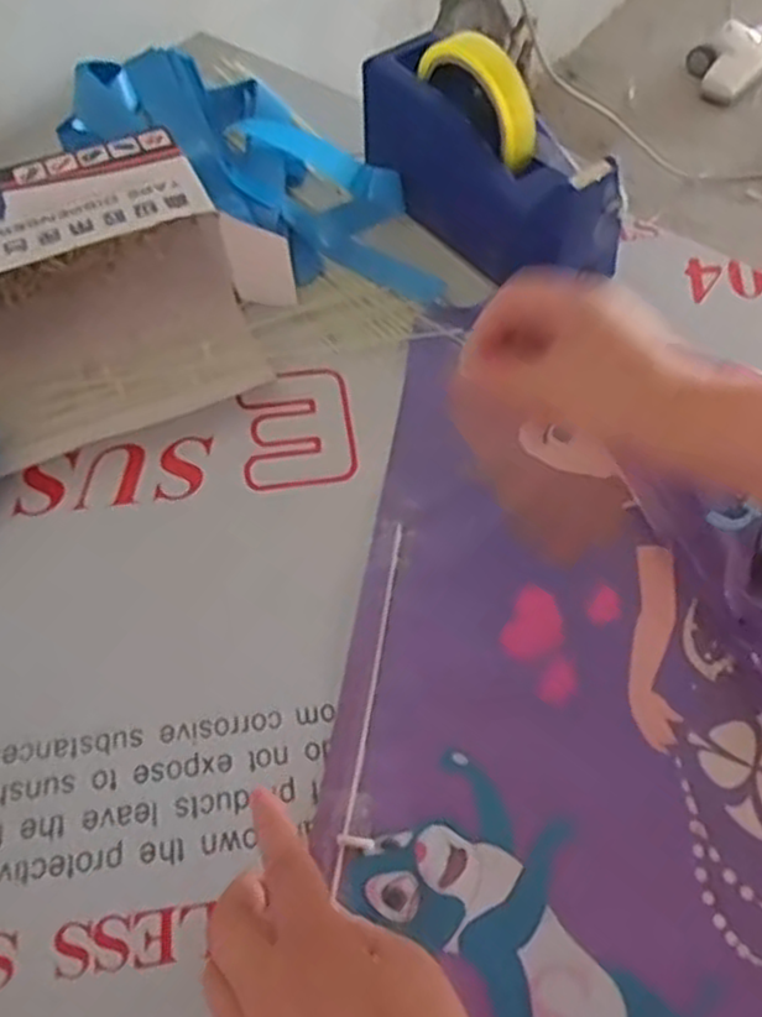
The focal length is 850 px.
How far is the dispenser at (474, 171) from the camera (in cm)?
57.0
